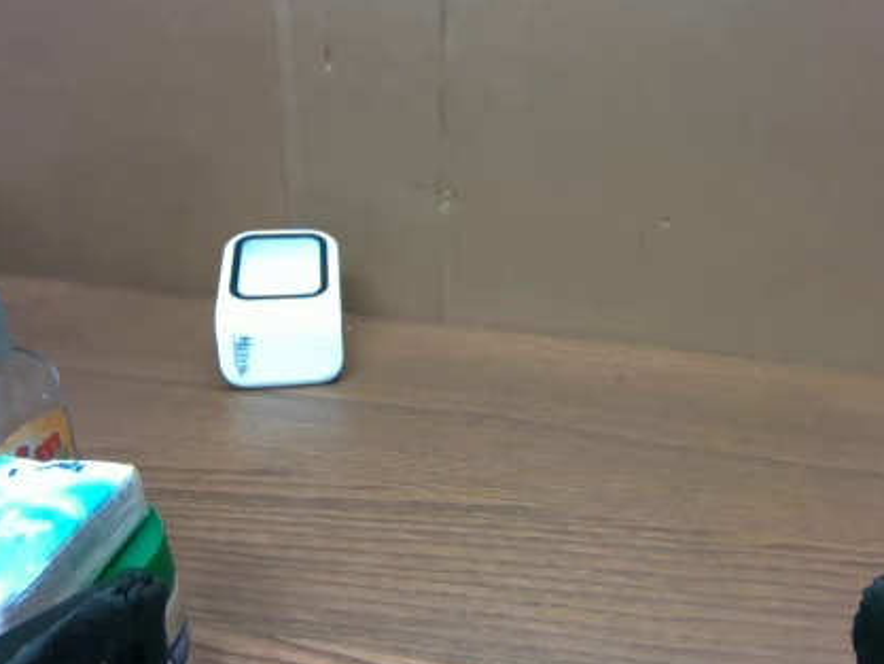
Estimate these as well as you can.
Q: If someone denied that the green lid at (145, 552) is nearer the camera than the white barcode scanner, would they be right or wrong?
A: wrong
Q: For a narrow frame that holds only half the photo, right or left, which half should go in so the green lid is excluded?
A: right
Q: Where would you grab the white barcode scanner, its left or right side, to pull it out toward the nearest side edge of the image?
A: left
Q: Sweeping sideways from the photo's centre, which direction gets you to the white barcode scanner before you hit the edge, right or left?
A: left
